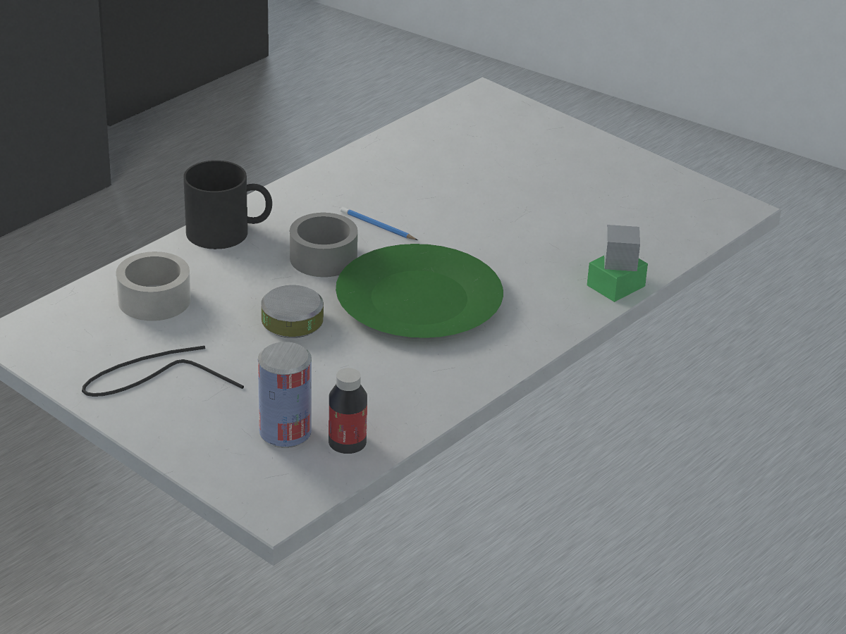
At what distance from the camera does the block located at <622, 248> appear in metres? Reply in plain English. Somewhere near 2.63 m.
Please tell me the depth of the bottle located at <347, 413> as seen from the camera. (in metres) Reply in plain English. 2.33 m from the camera.
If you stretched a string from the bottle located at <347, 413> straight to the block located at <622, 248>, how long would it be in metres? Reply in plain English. Just about 0.53 m.
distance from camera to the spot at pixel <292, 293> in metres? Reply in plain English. The camera is 2.59 m from the spot at pixel <292, 293>.
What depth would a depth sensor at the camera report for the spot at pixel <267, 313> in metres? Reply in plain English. Its depth is about 2.55 m.
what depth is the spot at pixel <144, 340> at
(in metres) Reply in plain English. Maybe 2.55 m.
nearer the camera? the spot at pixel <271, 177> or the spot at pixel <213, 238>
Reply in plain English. It's the spot at pixel <213, 238>.
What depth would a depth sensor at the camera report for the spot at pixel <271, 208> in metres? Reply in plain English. It's roughly 2.75 m from the lens.
